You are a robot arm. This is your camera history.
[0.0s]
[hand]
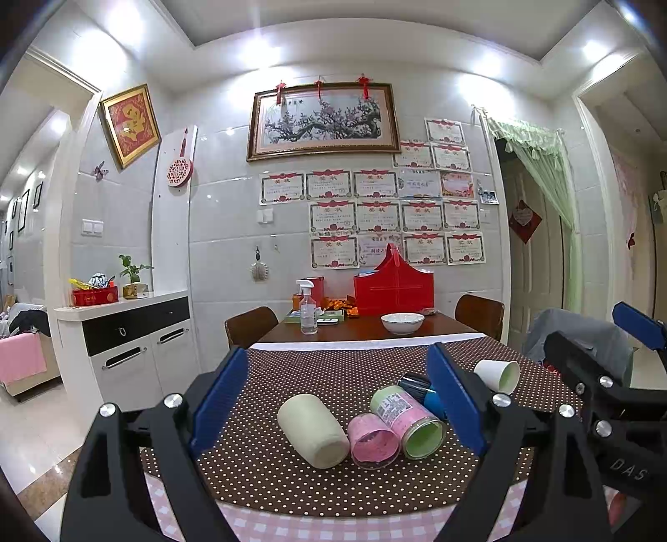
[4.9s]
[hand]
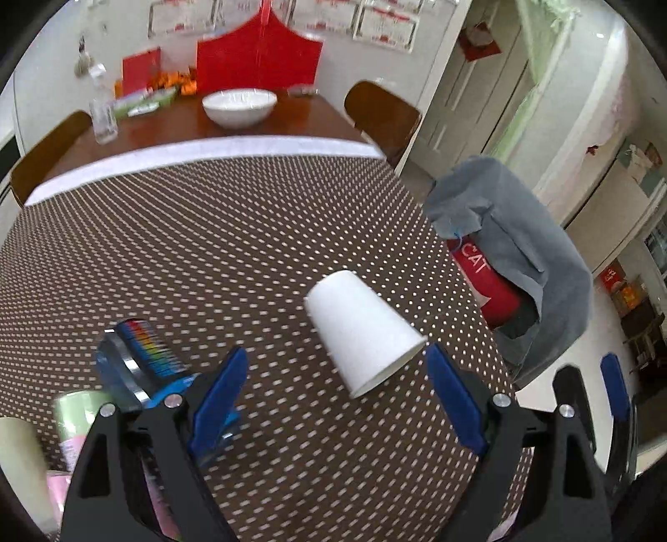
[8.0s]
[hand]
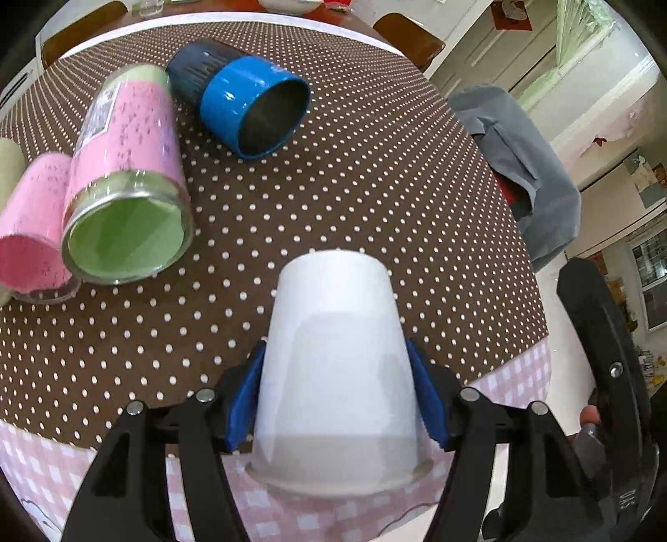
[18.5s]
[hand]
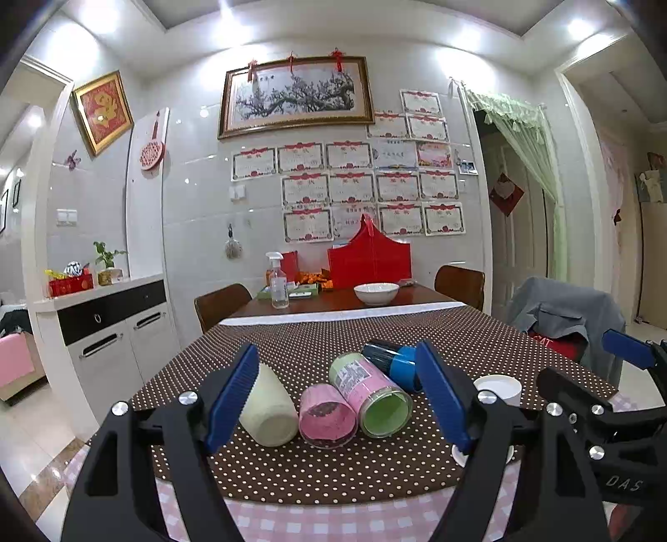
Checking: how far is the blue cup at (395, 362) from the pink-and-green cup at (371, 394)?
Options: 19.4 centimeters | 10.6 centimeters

10.6 centimeters

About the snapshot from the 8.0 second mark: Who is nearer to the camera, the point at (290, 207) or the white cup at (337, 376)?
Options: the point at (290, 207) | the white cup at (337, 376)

the white cup at (337, 376)

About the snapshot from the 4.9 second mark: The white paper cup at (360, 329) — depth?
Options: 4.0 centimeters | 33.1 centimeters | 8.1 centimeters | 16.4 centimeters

16.4 centimeters

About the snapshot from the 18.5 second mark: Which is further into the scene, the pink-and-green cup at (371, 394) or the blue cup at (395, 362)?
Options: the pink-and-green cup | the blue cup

the blue cup

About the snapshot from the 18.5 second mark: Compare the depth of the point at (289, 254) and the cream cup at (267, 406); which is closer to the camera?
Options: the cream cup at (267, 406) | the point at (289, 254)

the cream cup at (267, 406)

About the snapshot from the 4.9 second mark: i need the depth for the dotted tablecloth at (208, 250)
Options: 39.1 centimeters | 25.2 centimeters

25.2 centimeters

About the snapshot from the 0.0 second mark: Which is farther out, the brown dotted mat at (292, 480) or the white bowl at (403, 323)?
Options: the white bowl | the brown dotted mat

the white bowl

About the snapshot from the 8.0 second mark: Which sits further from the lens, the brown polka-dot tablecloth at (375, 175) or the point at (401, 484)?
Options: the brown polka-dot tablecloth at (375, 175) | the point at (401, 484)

the brown polka-dot tablecloth at (375, 175)

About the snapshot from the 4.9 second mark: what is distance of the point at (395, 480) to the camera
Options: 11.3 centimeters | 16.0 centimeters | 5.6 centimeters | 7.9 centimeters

16.0 centimeters

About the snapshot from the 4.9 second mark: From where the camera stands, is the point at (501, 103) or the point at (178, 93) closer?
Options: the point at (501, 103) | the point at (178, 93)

the point at (178, 93)

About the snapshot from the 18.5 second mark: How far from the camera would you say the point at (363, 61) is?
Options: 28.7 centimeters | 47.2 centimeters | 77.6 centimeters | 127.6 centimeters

127.6 centimeters

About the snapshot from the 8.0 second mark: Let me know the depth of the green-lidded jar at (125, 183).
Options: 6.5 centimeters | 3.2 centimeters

6.5 centimeters

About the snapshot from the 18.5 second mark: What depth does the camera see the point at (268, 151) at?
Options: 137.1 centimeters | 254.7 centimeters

137.1 centimeters

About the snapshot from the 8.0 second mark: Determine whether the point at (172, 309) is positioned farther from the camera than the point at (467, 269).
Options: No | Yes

No

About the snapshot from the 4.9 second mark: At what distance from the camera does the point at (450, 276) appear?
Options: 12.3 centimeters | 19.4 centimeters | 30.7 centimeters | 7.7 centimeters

30.7 centimeters

